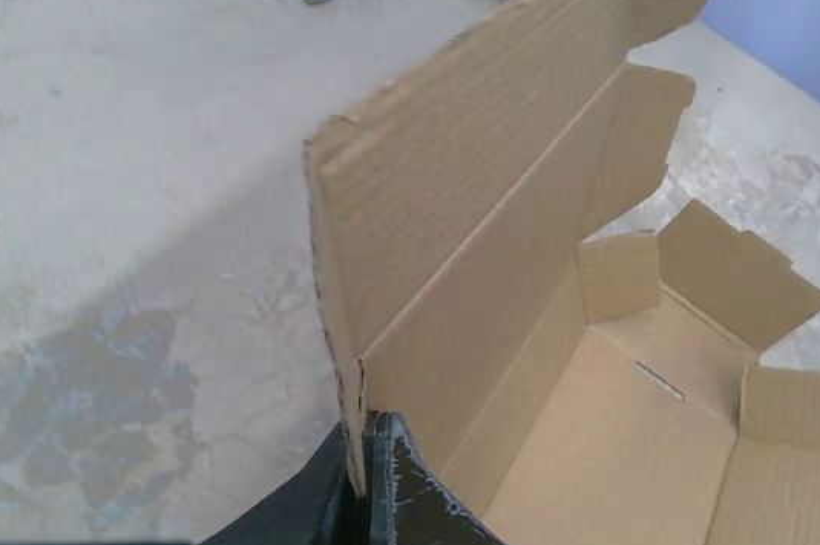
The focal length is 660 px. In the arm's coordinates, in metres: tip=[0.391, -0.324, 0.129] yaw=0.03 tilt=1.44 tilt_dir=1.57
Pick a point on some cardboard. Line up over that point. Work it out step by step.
Cardboard: pixel (558, 349)
Where the gripper would land: (374, 422)
Gap right in the picture ~ 0.105 m
Gap up in the picture ~ 0.096 m
Picture right, in the arm's axes = (cos(yaw), sin(yaw)) = (cos(0.03), sin(0.03)) = (1.000, 0.030)
Picture up, in the arm's axes = (-sin(yaw), cos(yaw)) = (-0.030, 1.000)
Move = gap right * picture right + gap up * picture up = 0.105 * (1.000, 0.030) + 0.096 * (-0.030, 1.000) = (0.102, 0.099) m
New position = tip + move = (0.391, -0.324) + (0.102, 0.099) = (0.493, -0.225) m
Distance to move = sqrt(0.102**2 + 0.099**2) = 0.142 m
Already lined up (within 0.02 m)? 0.142 >= 0.02, so no
